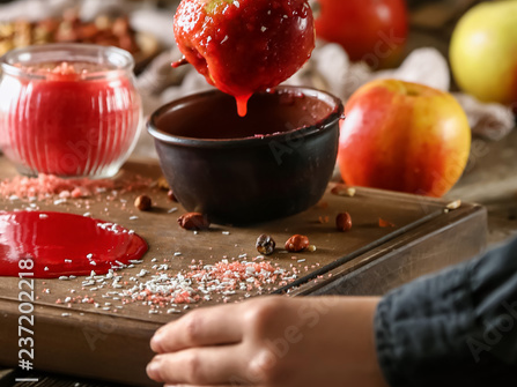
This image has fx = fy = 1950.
(1) I'd like the real length of the dark ceramic bowl at pixel column 249, row 151, please. Give it in mm.
Solution: 86 millimetres
